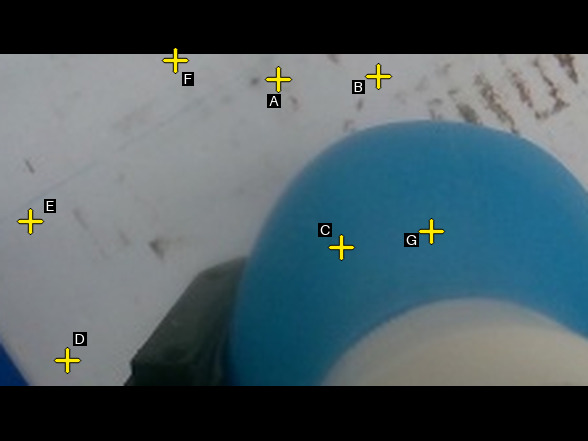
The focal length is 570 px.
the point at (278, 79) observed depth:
0.232 m
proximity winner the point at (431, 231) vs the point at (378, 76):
the point at (431, 231)
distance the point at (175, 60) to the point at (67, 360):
0.128 m
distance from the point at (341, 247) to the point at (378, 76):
0.164 m
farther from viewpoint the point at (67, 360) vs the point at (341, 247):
the point at (67, 360)
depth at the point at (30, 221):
0.238 m
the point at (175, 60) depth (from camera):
0.233 m
